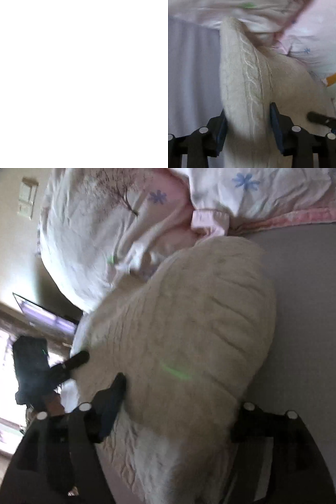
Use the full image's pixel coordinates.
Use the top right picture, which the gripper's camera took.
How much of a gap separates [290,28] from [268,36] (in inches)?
4.10

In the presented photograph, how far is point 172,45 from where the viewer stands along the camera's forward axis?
5.34 inches

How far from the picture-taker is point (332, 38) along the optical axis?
1.003 feet

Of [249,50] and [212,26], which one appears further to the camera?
[212,26]

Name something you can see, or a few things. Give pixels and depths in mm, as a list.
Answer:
- pink flowered pillows (319, 30): 289 mm

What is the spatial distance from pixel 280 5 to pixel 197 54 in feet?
0.64

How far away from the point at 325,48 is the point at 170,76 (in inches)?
16.43

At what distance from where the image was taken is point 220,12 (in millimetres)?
175

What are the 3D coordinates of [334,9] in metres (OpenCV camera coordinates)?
(0.250, -0.217, 0.249)

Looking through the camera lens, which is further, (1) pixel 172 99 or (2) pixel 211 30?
(2) pixel 211 30

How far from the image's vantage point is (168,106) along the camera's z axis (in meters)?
0.11

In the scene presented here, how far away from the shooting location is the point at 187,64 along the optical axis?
0.14 meters

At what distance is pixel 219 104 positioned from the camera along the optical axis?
0.15 meters

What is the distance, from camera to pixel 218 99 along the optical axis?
155 mm

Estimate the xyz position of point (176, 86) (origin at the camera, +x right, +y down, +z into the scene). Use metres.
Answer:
(-0.088, 0.004, 0.123)

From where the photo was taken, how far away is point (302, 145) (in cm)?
6.5

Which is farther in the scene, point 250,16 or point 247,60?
point 250,16

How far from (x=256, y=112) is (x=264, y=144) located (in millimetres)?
36
